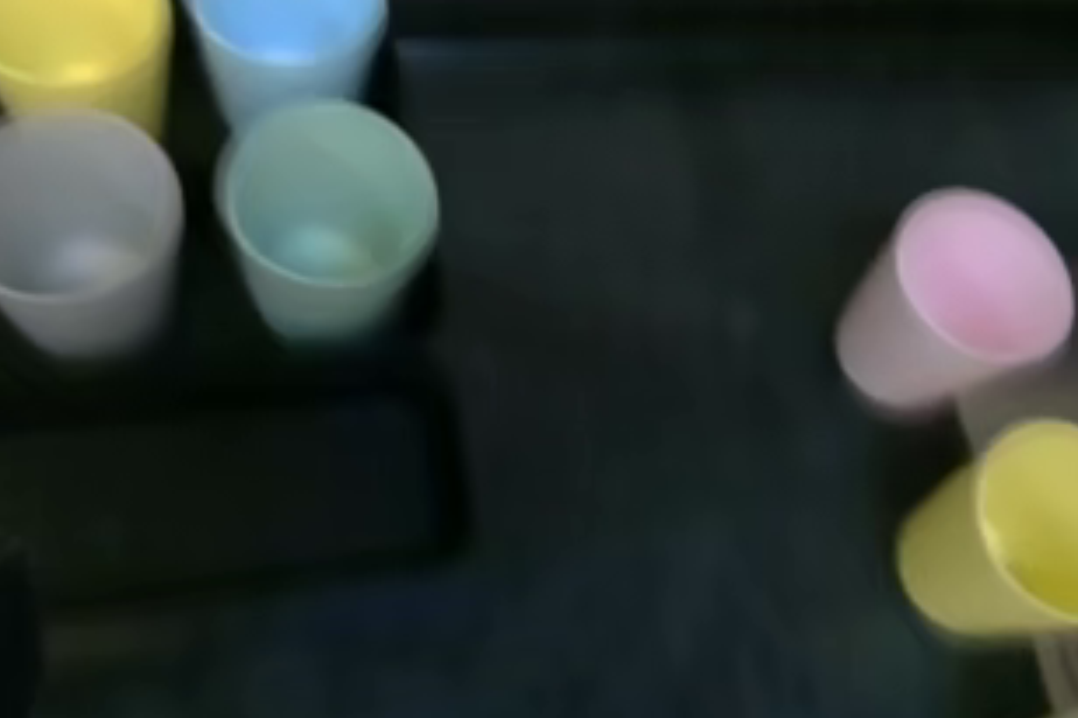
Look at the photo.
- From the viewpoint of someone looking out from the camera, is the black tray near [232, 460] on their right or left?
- left
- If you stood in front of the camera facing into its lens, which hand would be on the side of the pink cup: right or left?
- left
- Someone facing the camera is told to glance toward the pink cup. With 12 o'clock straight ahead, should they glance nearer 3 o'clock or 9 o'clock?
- 9 o'clock
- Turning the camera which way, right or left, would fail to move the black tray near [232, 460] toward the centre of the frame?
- right
